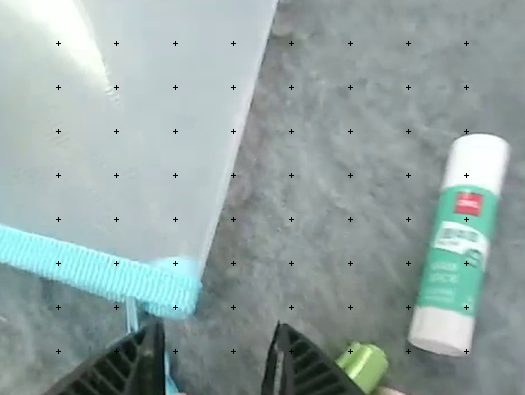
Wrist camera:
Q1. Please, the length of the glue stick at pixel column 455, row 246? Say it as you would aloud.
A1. Eight centimetres.

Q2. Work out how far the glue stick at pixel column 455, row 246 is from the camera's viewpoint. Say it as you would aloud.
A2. Eighteen centimetres.

